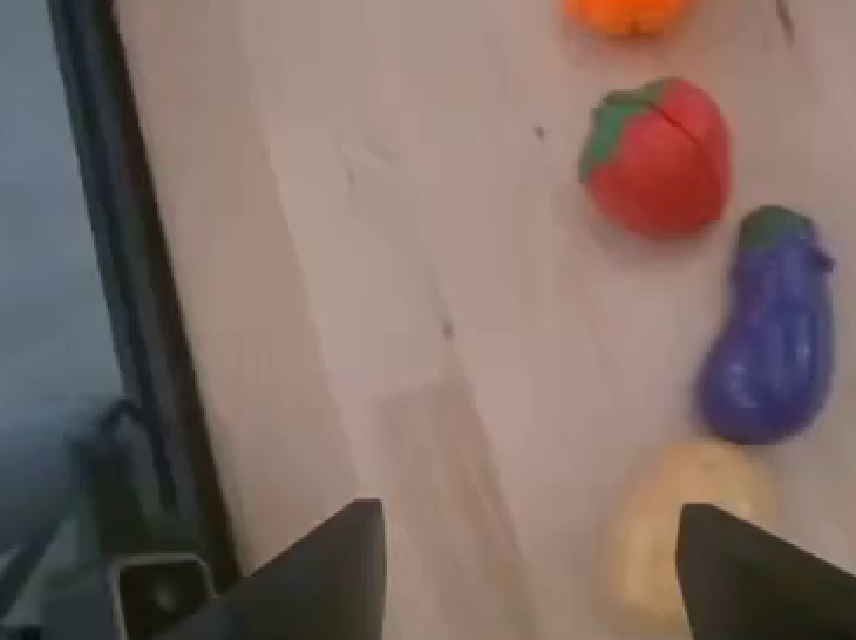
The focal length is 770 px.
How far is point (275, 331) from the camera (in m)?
0.27
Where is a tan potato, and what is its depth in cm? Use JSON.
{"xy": [655, 530], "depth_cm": 20.3}
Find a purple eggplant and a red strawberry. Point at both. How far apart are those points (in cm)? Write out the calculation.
Purple eggplant: pixel (772, 336), depth ≈ 20.3 cm
Red strawberry: pixel (657, 155), depth ≈ 21.2 cm
Gap in the image plane ≈ 5.8 cm
Depth gap = 21.2 - 20.3 = 0.9 cm
Total distance = √(gap in the image plane² + depth gap²) = √(5.8² + 0.9²) = 5.9 cm
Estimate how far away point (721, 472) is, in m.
0.20
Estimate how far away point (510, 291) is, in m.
0.25
